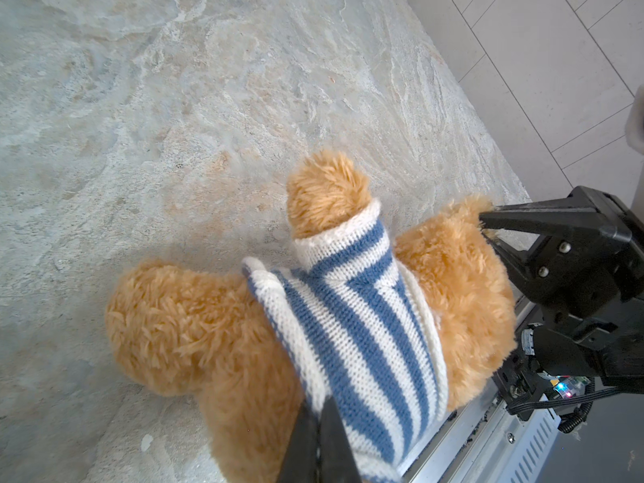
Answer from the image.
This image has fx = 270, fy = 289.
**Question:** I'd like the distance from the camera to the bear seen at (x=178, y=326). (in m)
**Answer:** 0.122 m, roughly.

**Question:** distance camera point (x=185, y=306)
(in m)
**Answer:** 0.126 m from the camera.

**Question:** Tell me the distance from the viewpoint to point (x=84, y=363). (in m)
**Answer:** Depth: 0.181 m.

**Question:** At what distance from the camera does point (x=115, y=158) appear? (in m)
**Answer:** Depth: 0.240 m.

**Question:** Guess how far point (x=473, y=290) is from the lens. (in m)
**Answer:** 0.148 m, roughly.

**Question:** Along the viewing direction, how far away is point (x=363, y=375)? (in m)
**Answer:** Close to 0.093 m.

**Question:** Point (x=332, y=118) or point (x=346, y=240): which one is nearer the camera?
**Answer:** Point (x=346, y=240) is in front.

